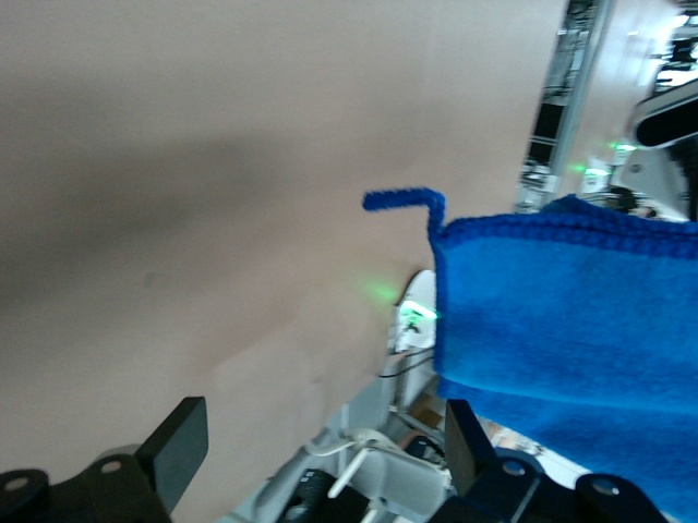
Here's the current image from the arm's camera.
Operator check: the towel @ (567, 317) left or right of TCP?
right
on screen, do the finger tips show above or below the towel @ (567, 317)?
below
